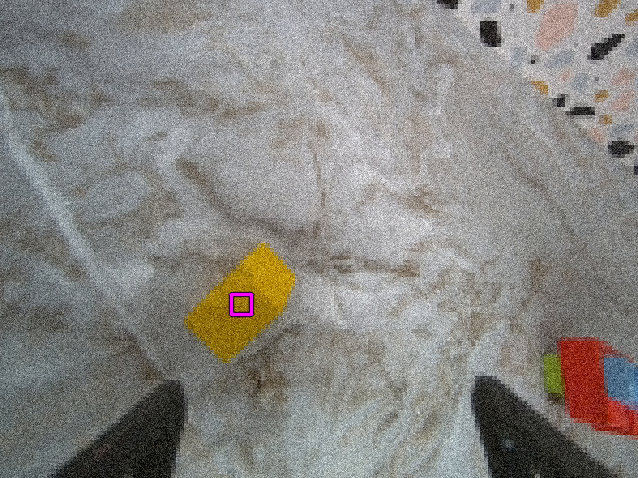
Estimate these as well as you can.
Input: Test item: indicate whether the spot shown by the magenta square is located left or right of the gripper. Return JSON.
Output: {"value": "left"}
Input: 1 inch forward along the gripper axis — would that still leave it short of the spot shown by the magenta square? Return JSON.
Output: {"value": true}
